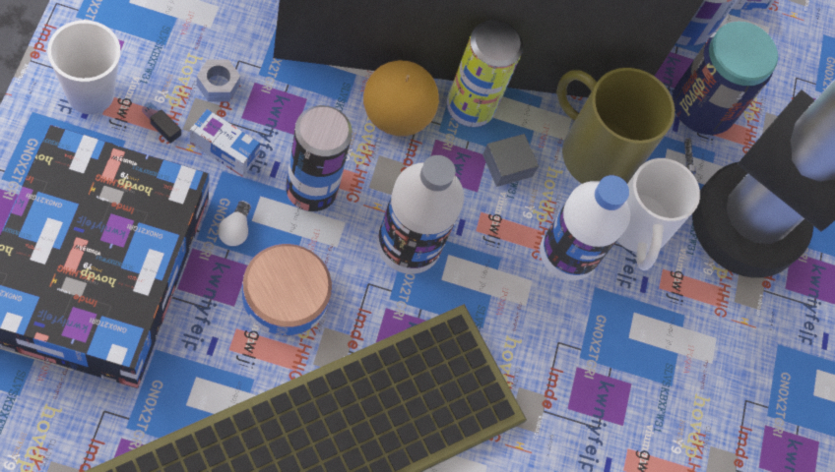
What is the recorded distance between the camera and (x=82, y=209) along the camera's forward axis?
3.884 ft

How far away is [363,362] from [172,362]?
18.0 centimetres

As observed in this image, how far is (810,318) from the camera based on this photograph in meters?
1.33

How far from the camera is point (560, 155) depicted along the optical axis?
1.36 meters

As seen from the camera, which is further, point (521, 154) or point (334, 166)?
point (521, 154)

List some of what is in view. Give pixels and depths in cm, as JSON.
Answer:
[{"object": "plug", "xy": [161, 122], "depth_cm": 128.4}, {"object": "nut", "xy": [218, 70], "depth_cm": 132.2}]

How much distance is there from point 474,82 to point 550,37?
0.303 feet

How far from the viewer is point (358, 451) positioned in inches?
46.52

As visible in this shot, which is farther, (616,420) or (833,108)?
(616,420)

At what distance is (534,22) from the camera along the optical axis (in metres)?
1.26

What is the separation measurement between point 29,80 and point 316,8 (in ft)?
1.00

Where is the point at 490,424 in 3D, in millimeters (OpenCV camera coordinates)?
(70, 180, 1213)

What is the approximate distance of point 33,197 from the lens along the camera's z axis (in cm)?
118.1

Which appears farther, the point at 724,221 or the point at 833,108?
the point at 724,221

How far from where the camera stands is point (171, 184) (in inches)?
47.59

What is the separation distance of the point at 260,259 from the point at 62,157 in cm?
20.9

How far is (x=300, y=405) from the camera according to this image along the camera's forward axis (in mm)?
1193

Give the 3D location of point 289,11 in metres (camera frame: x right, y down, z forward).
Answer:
(-0.128, -0.224, 1.268)
